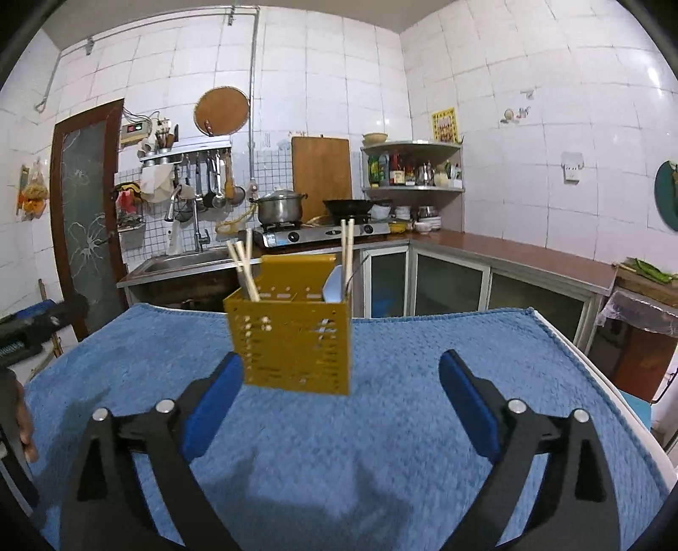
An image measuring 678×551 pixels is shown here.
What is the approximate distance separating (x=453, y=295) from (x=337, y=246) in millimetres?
641

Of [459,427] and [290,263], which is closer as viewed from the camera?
[459,427]

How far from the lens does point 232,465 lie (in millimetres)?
199

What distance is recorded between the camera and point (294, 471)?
200 mm

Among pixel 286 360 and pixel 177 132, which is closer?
pixel 286 360

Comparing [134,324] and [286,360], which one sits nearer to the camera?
[286,360]

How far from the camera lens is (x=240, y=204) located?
5.001 ft

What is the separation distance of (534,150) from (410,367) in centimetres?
152.8

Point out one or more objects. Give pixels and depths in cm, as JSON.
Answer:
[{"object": "yellow holder", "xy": [293, 343], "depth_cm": 29.9}, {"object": "blue towel", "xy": [382, 424], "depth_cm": 26.1}]

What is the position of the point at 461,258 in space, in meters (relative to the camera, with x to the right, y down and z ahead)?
(0.572, -0.094, 1.131)

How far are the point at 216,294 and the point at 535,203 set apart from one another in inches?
71.01

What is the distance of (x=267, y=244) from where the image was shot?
1.164 m

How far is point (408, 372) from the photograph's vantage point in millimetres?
350

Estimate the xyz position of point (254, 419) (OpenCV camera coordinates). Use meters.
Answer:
(-0.101, 0.168, 0.267)

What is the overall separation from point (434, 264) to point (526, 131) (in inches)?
40.83

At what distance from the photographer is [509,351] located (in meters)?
0.365

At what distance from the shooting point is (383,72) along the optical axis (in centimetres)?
169.7

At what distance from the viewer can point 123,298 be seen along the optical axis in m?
1.313
